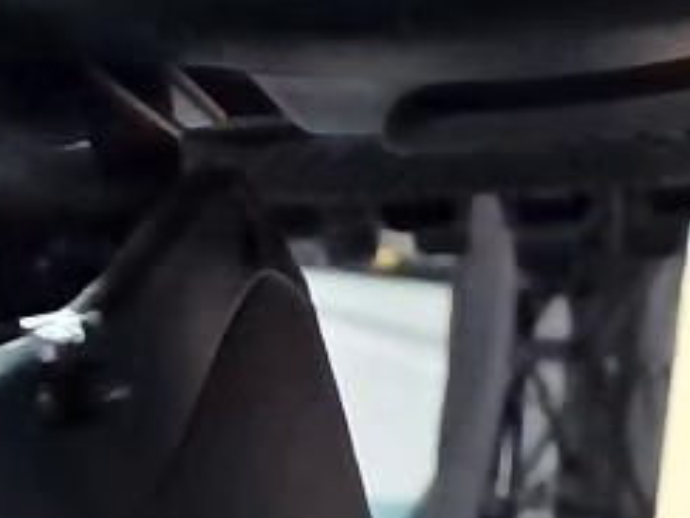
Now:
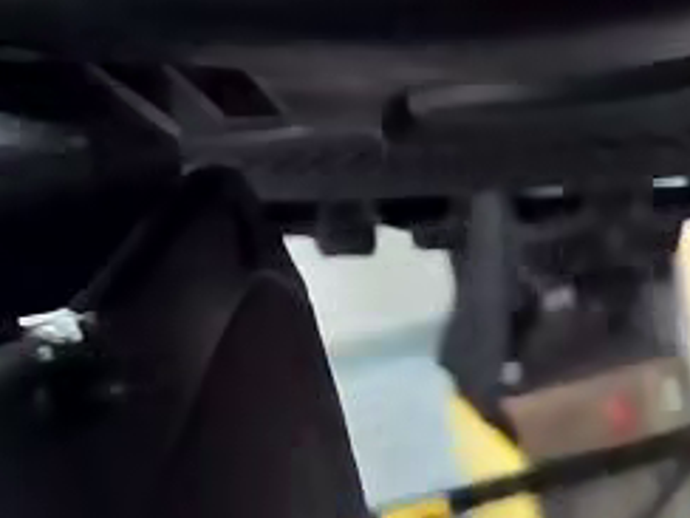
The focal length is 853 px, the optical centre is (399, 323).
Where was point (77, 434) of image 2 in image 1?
on the gripper
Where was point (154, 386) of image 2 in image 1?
on the gripper
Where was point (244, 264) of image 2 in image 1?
on the gripper
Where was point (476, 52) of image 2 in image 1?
on the gripper
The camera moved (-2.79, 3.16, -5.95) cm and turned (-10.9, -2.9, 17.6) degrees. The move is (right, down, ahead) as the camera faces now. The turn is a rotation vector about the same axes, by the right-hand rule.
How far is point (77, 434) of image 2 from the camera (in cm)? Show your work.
Match in image 1: it moves with the camera, so can't triangulate
Depth ≈ 5.4 cm
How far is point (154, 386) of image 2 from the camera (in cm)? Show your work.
Match in image 1: it moves with the camera, so can't triangulate
Depth ≈ 6.0 cm
